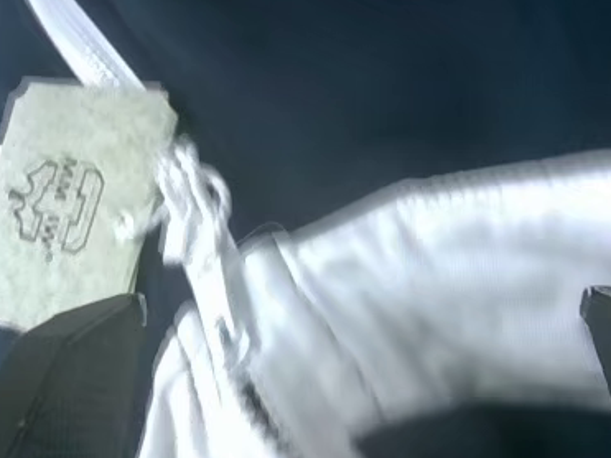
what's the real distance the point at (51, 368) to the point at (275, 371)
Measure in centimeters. It comes to 5.4 cm.
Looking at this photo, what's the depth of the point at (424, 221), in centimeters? Depth: 11.5 cm.
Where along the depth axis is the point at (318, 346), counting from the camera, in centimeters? It's roughly 11.9 cm from the lens.
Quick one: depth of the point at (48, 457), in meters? Roughly 0.066 m from the viewpoint.
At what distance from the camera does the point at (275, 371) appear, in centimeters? It's 11.9 cm away.
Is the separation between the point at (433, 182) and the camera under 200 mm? Yes
